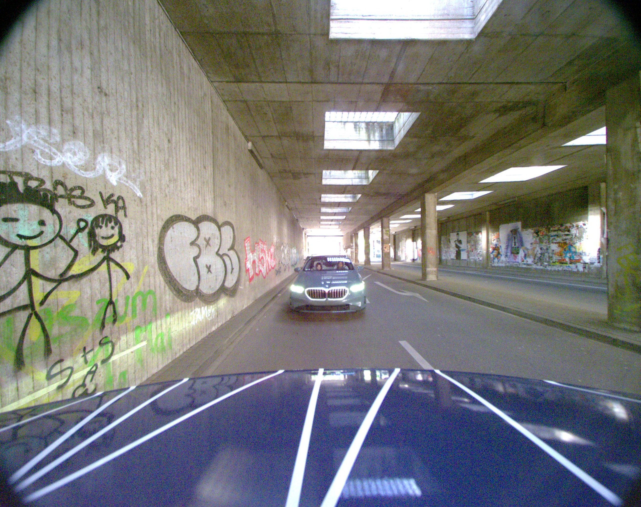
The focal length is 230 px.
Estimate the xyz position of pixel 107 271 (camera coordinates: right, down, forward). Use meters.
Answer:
(-2.16, 0.16, 2.27)

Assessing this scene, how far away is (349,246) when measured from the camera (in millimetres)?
38013

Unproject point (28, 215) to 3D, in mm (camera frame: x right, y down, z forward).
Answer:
(-2165, -301, 1662)

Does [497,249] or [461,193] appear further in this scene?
[497,249]

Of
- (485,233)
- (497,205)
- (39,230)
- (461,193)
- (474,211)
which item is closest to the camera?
(39,230)

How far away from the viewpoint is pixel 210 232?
442 centimetres

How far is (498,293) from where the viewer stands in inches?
324

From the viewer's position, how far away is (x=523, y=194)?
1368cm

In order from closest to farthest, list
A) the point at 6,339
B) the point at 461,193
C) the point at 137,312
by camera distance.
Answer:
the point at 6,339 < the point at 137,312 < the point at 461,193

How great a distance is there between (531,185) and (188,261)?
1567 cm

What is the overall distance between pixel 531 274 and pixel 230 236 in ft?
57.3

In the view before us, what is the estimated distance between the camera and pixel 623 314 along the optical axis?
369 centimetres

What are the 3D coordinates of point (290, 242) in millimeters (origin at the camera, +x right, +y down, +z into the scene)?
(-2300, -963, 16483)

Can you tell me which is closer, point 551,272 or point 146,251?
point 146,251

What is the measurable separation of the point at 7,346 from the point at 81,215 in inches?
43.2

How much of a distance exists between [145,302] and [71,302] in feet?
2.71

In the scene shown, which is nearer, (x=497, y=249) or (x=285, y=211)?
(x=285, y=211)

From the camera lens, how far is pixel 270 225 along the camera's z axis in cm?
982

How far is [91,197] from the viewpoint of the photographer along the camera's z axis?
2128 mm

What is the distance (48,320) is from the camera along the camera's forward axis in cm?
177

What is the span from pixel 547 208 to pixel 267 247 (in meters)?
16.0

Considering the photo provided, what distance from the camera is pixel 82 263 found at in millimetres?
2016

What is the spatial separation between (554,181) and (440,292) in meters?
9.16
